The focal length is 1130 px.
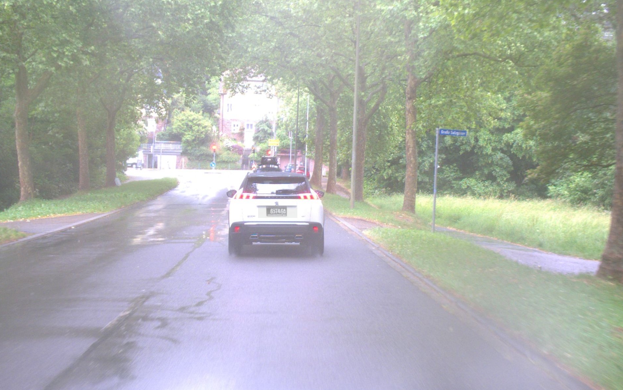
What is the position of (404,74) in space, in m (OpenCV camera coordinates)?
(4.03, -5.18, 48.97)

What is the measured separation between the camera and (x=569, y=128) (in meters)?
28.1

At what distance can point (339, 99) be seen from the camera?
221 ft

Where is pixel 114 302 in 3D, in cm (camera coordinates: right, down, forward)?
(-225, 122, 1292)

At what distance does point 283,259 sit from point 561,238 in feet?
80.6

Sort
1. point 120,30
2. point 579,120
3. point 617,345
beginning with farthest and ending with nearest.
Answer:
1. point 120,30
2. point 579,120
3. point 617,345

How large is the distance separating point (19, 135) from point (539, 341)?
46995 millimetres

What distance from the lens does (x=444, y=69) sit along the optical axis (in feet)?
133

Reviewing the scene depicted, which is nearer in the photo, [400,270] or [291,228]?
[400,270]

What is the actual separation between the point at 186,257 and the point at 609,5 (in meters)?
12.4

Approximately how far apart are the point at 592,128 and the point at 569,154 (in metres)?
0.89

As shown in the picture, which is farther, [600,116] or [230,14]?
[230,14]

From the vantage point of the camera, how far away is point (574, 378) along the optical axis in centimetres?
824

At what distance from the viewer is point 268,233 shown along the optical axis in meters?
19.8

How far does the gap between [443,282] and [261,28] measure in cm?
3620

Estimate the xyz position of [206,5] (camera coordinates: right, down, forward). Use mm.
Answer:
(-3754, -6725, 40421)

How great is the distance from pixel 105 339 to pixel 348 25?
41688 mm

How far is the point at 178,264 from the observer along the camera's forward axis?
59.8 feet

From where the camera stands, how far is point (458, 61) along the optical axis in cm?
3644

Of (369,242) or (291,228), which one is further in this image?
(369,242)

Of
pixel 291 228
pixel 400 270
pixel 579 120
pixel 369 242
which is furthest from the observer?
pixel 579 120

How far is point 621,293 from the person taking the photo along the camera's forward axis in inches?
593

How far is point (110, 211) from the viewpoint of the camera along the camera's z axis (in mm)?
37489
